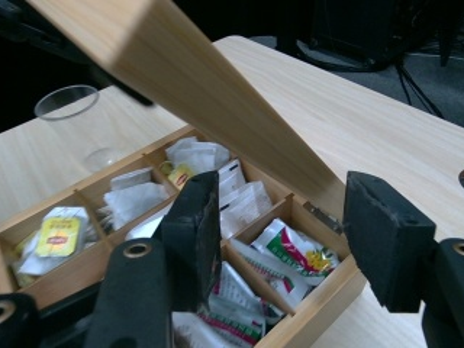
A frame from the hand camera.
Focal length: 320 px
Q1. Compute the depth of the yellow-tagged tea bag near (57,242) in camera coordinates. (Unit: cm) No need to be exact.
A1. Approximately 25 cm

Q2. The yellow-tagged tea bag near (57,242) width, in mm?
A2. Approximately 28 mm

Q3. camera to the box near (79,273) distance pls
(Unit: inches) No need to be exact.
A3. Approximately 10 in

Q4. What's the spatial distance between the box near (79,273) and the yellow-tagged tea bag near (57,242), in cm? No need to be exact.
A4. Approximately 3 cm

